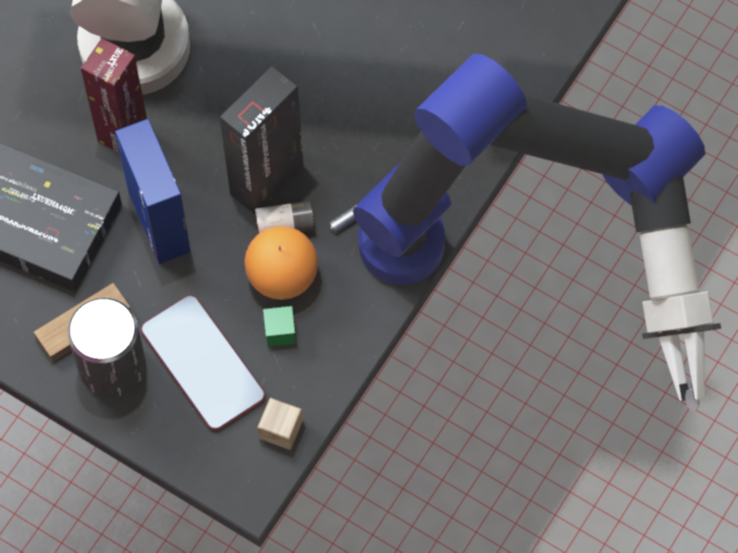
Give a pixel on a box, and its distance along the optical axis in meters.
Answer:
(262, 139), 2.827 meters

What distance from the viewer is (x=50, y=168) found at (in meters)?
2.950

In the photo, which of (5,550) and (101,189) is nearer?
(101,189)

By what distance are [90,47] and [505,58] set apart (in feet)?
1.545

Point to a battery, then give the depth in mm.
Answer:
(286,217), 2928 mm

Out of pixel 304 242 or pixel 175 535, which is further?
pixel 175 535

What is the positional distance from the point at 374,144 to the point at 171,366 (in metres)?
0.350

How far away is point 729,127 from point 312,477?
80.3 cm

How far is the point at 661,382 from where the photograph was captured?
370.7 centimetres

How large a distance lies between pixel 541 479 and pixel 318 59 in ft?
2.824

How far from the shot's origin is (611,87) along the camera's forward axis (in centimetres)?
388.7

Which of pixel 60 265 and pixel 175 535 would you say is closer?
pixel 60 265

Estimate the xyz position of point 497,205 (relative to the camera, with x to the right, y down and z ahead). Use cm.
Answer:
(18.4, -10.1, 381.5)

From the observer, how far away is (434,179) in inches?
104.04

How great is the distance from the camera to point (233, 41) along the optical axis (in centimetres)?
305.0

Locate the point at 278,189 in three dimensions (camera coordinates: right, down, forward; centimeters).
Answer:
(-10.1, -9.7, 297.2)

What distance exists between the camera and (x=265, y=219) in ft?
9.603

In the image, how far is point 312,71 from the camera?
3.034 metres

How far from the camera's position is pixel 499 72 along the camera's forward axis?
2.480m
